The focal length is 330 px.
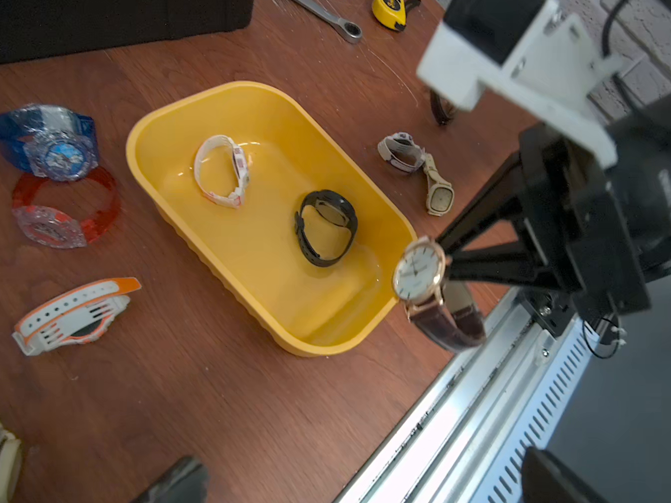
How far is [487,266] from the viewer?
7.12 inches

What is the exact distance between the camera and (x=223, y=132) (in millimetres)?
356

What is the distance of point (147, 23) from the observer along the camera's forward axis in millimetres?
382

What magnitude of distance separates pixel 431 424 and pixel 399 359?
0.064 metres

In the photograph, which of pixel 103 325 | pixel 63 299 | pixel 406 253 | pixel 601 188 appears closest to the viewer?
pixel 601 188

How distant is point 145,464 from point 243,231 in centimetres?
18.9

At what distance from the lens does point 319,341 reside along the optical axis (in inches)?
11.91

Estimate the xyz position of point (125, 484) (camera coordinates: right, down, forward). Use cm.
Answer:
(-14.4, 15.2, 24.1)

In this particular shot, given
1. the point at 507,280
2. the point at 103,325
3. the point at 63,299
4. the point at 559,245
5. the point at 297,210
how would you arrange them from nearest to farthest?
the point at 559,245 → the point at 507,280 → the point at 63,299 → the point at 103,325 → the point at 297,210

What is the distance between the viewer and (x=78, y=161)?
294mm

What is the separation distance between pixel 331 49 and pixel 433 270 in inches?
16.53

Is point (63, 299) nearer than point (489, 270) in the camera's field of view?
No

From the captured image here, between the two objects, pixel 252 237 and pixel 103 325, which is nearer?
pixel 103 325

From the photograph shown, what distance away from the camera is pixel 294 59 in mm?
458

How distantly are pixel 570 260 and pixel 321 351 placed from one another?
172mm

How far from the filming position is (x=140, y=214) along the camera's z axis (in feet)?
1.044

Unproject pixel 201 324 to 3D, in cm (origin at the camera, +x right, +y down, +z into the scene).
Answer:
(-11.1, 5.8, 29.4)

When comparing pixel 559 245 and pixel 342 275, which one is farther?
pixel 342 275

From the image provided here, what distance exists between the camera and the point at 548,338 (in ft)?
1.255

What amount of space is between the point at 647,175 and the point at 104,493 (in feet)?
1.168

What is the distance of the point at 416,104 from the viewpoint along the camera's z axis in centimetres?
49.0

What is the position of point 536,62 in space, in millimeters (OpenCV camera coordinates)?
(82, -72, 131)

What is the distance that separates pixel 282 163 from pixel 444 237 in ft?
0.770
